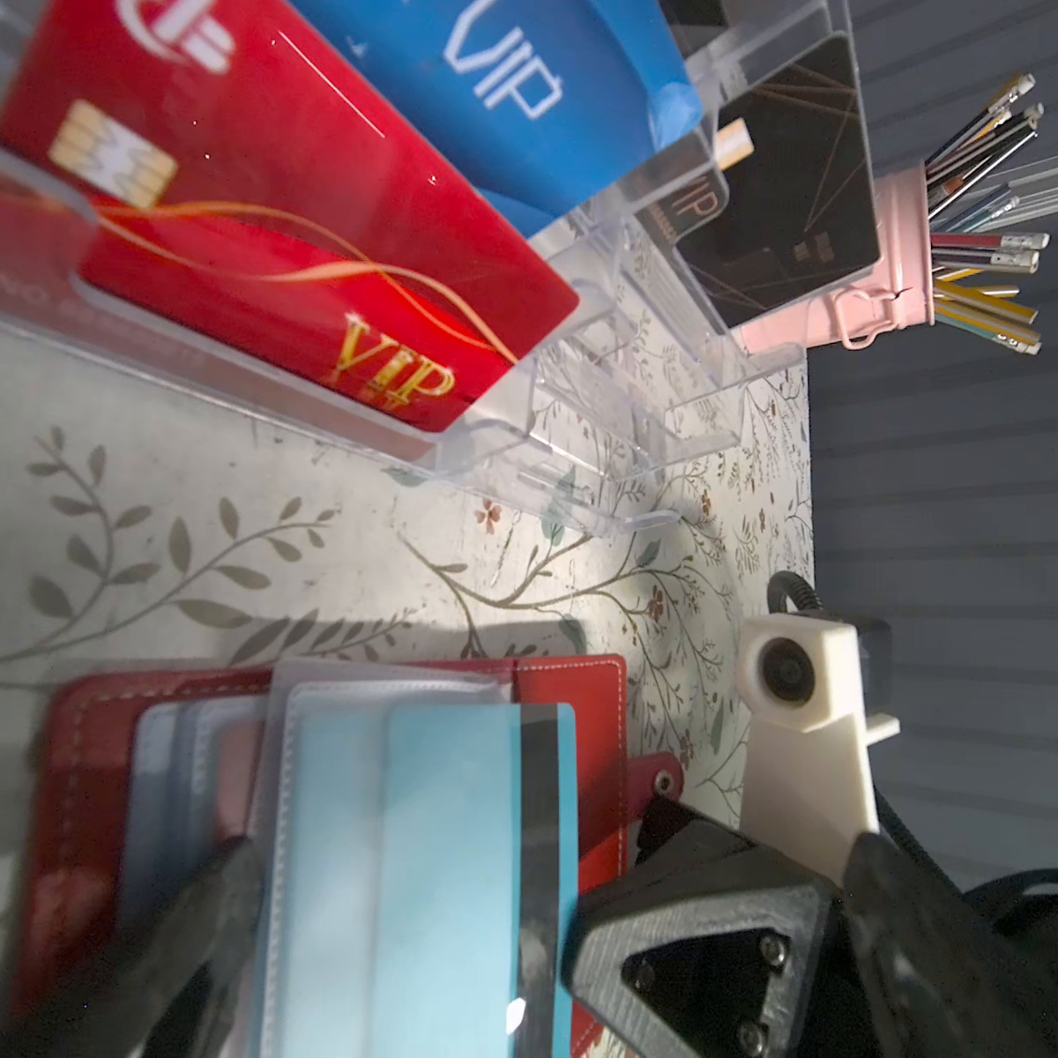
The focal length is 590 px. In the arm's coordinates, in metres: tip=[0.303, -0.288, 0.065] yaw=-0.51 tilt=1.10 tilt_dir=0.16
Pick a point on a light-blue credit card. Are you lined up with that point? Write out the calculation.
Light-blue credit card: pixel (462, 871)
Going straight down, the gripper lands at: (394, 832)
Offset right in the picture ~ 0.015 m
Offset up in the picture ~ -0.011 m
Picture right, in the arm's axes = (cos(yaw), sin(yaw)) = (cos(-0.51), sin(-0.51)) = (0.873, -0.488)
Picture up, in the arm's axes = (-sin(yaw), cos(yaw)) = (0.488, 0.873)
Move = offset right * picture right + offset up * picture up = 0.015 * (0.873, -0.488) + (-0.011) * (0.488, 0.873) = (0.008, -0.017) m
Target = tip + move = (0.303, -0.288) + (0.008, -0.017) = (0.311, -0.305) m
Distance to move = sqrt(0.008**2 + (-0.017)**2) = 0.019 m
Lined up (within 0.02 m)? 0.019 < 0.02, so yes
